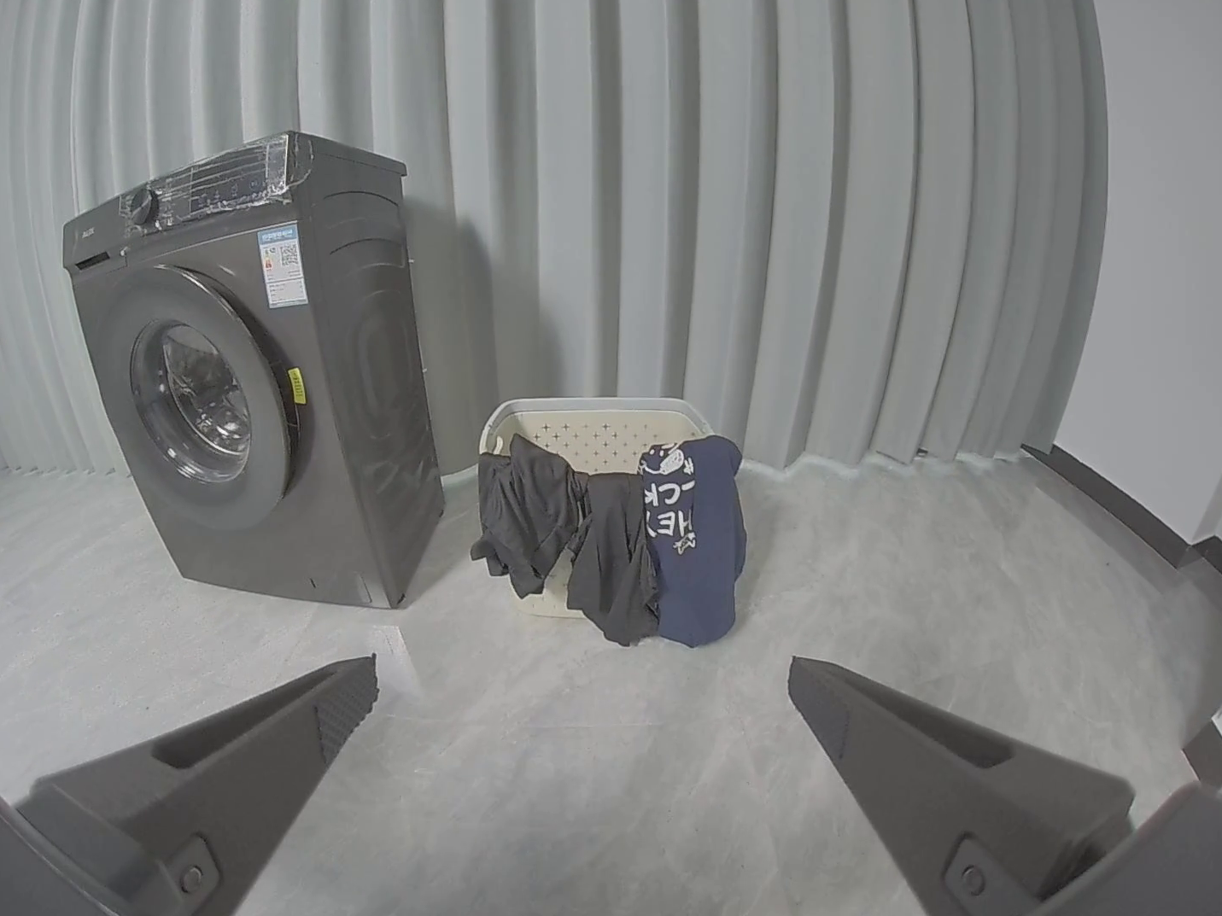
How much is the distance from the navy garment seen at (692, 506) to the laundry basket seen at (590, 434)?

12.4 inches

What is the direct line distance between the black garment seen at (612, 574) and the machine seen at (242, 288)?

27.6 inches

Would you mind estimating how wide the navy garment seen at (692, 506) is?

5.8 inches

